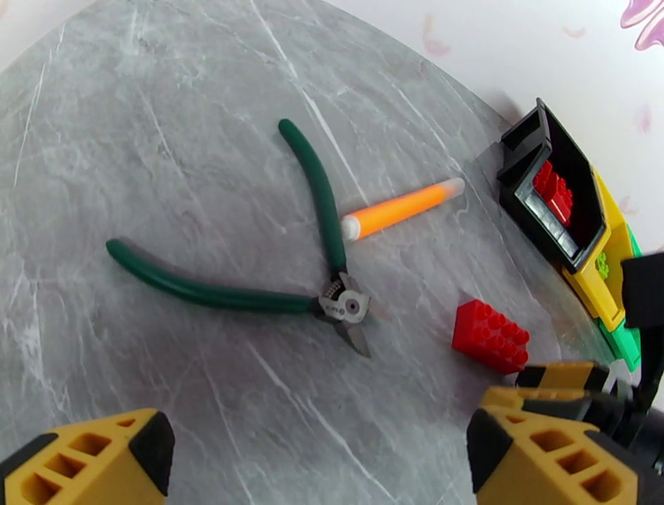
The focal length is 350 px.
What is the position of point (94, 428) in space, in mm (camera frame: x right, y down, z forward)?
(-61, 45, 69)

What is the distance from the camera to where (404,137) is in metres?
0.28

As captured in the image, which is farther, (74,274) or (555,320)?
(555,320)

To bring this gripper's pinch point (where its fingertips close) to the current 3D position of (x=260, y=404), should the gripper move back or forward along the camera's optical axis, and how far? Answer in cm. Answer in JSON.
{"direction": "forward", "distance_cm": 6.2}

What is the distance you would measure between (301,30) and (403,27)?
15.5 centimetres

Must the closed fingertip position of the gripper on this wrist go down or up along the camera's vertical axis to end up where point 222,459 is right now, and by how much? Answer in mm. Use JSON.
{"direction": "down", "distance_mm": 42}

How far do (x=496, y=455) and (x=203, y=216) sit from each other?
0.554 feet

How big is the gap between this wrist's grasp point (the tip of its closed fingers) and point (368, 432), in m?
0.09

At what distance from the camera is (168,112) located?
0.19 meters

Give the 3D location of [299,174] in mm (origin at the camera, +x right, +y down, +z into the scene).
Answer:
(-14, -53, 215)

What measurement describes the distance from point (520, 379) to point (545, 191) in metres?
0.19

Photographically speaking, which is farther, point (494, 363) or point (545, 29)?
point (545, 29)

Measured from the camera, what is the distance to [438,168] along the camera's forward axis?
285 millimetres

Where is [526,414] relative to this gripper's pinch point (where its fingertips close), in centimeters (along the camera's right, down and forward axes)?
(5.5, -0.5, -1.3)

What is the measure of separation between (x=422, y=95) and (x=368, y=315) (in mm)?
261

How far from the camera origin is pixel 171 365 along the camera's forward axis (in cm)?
14.2

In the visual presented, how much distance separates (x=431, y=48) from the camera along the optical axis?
375 mm

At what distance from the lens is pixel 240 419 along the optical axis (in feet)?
0.48

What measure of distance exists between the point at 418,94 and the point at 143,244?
309 millimetres

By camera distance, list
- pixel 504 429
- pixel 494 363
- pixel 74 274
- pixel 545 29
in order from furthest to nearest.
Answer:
1. pixel 545 29
2. pixel 494 363
3. pixel 74 274
4. pixel 504 429

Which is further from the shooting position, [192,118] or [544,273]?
[544,273]

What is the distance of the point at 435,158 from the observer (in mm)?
290

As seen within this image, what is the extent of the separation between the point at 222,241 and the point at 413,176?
0.16 meters

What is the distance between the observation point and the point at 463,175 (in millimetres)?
300

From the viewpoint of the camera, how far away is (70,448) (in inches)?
2.26

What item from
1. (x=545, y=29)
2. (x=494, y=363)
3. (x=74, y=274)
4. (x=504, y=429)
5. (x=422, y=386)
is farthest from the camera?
(x=545, y=29)

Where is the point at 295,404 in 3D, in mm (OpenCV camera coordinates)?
(-13, 70, 159)
